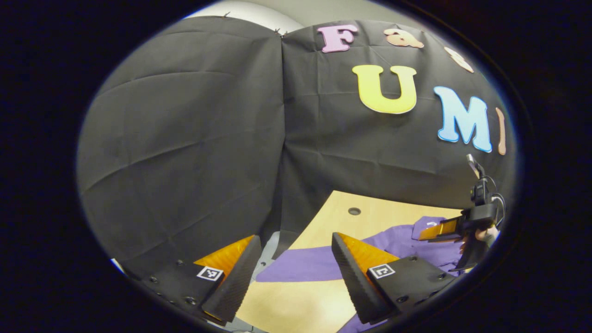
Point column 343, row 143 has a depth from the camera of 839 millimetres.
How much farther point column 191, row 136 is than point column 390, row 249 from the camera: 186 millimetres.
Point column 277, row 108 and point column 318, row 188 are 734 millimetres apart.
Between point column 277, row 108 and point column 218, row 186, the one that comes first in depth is point column 218, row 186.
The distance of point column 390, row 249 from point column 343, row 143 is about 689 millimetres.
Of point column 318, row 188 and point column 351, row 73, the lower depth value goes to point column 351, row 73.
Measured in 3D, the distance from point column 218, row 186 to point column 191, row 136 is 324 millimetres.
